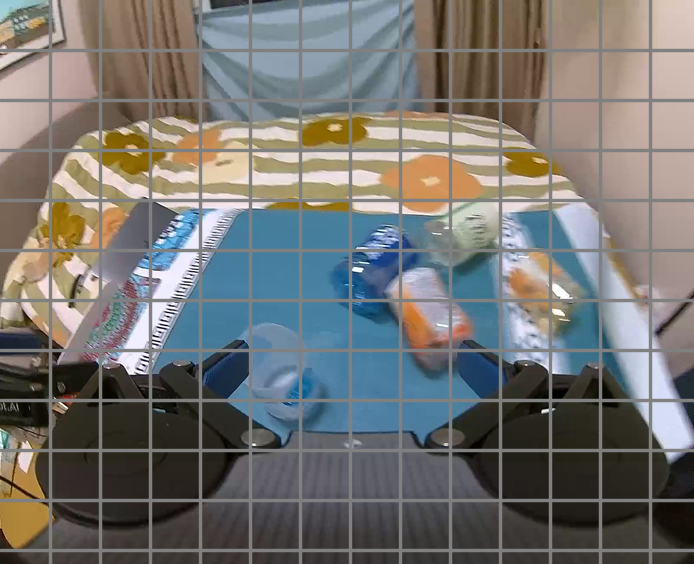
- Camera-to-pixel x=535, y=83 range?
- 107.0 cm
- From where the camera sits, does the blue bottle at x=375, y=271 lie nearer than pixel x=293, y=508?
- no
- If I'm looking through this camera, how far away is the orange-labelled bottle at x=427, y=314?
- 27.5 cm
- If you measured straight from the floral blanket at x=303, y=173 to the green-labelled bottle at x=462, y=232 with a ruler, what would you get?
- 68.7 cm
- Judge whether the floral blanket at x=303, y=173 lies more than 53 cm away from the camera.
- yes
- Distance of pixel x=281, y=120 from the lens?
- 120.0 cm
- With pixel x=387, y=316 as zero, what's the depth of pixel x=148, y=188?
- 63.3 cm
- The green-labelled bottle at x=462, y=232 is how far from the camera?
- 34.8 cm
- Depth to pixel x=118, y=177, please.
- 95.0 cm
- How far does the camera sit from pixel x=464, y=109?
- 133.0 cm
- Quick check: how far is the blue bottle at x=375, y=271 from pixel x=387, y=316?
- 5.9 cm
